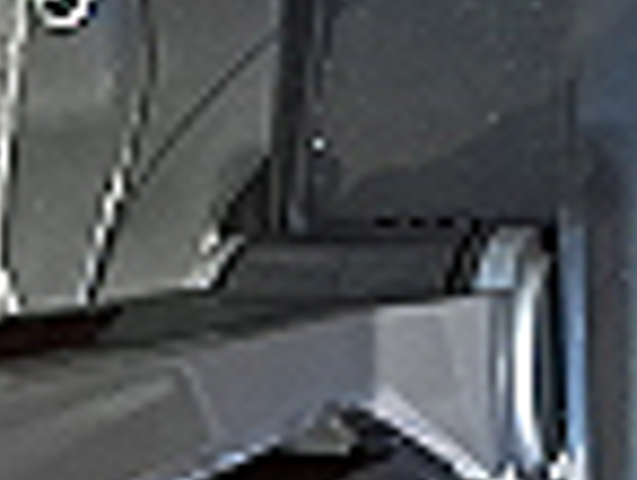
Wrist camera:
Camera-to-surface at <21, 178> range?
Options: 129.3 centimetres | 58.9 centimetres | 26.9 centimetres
58.9 centimetres
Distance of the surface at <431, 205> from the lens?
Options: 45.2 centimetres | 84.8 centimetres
45.2 centimetres
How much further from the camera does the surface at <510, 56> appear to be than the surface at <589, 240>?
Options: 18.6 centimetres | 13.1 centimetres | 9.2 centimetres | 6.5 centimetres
6.5 centimetres
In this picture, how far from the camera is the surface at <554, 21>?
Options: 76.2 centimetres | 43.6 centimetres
43.6 centimetres
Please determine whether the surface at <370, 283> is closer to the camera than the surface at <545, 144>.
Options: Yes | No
Yes
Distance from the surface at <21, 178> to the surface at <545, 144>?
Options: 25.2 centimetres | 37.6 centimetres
37.6 centimetres
